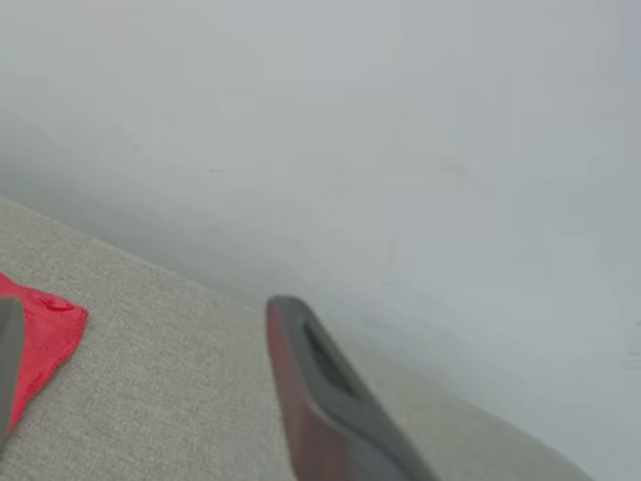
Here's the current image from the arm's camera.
From pixel [250, 185], how far is pixel [409, 13]?
Options: 179mm | 355mm | 701mm
Answer:
179mm
Identify whichever of pixel [516, 471] and pixel [458, 199] lies farther from the camera.
Options: pixel [516, 471] | pixel [458, 199]
Answer:
pixel [458, 199]
Could you tell me how far apart pixel [516, 471] and the white wall near [340, 23] really are?
Options: 642mm | 1335mm | 309mm | 2774mm
Answer:
309mm
How far is pixel [399, 65] away from pixel [538, 21]?
Options: 80mm | 152mm
Answer:
80mm
Estimate, in the real 3D scene, the distance from pixel [311, 88] to pixel [458, 199].
Options: 138mm | 198mm
Answer:
138mm
Pixel [311, 88] — depth?
Options: 998mm | 462mm
Answer:
462mm
Which of the two, pixel [399, 65] or pixel [250, 185], is further from the camera?
Options: pixel [399, 65] | pixel [250, 185]
Answer:
pixel [250, 185]
